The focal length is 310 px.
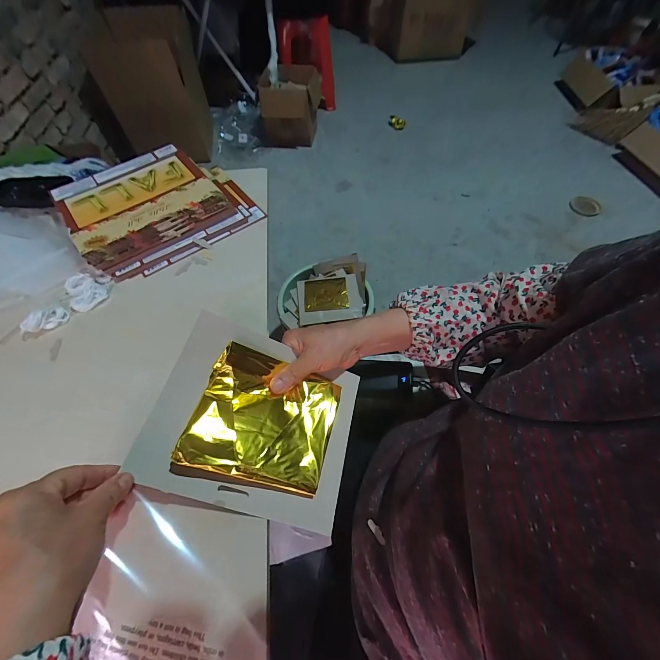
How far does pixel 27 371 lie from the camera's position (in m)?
0.341

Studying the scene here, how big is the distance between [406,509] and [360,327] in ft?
0.630

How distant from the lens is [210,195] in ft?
1.409

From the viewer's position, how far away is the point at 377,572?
33.2 centimetres

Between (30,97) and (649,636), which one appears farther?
(30,97)

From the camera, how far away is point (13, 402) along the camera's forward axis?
0.321 meters

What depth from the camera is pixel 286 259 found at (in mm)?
1506

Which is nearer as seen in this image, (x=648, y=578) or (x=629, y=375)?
(x=648, y=578)

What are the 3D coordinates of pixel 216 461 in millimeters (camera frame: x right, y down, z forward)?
(-100, 116, 271)

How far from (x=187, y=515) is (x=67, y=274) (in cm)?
34.4

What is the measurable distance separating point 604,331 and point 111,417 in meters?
0.445

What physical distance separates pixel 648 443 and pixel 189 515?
0.337m

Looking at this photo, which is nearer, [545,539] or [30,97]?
[545,539]

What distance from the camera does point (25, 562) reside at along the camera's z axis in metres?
0.164

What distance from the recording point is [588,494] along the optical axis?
0.194 m

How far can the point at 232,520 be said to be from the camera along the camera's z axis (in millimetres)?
274

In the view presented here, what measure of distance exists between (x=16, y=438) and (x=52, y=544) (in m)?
0.203

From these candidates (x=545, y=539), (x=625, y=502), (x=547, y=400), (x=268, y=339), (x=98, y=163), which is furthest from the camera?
(x=98, y=163)

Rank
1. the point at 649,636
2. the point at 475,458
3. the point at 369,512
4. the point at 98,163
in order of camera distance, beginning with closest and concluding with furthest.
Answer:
the point at 649,636
the point at 475,458
the point at 369,512
the point at 98,163

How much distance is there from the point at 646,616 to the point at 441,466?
0.530ft

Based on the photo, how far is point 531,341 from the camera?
276 millimetres

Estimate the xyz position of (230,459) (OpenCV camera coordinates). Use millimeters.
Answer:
(-88, 116, 274)

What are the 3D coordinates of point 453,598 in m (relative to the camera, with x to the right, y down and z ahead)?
(0.103, 0.224, 0.256)
